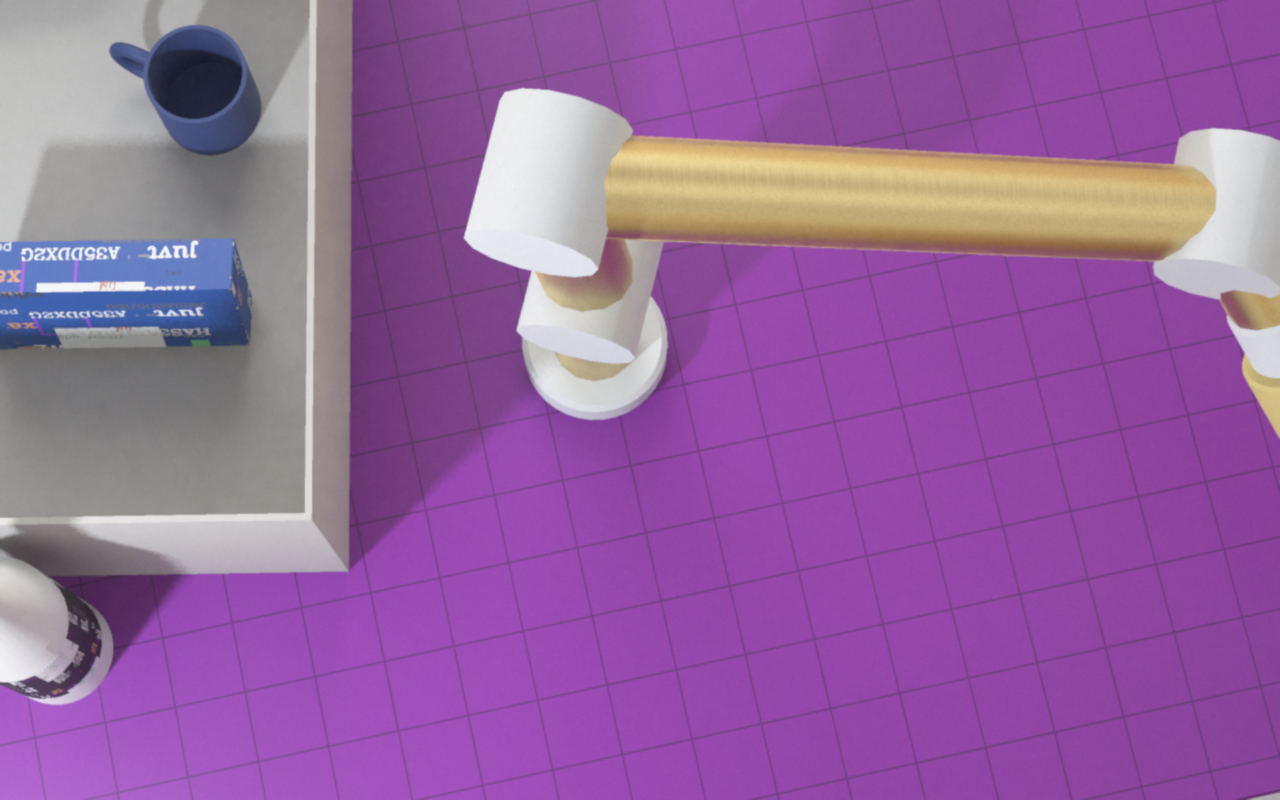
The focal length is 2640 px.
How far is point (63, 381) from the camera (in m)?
1.889
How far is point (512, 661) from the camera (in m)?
1.851
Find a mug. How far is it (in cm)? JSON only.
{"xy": [197, 87], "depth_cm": 193.1}
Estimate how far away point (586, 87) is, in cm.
193.9
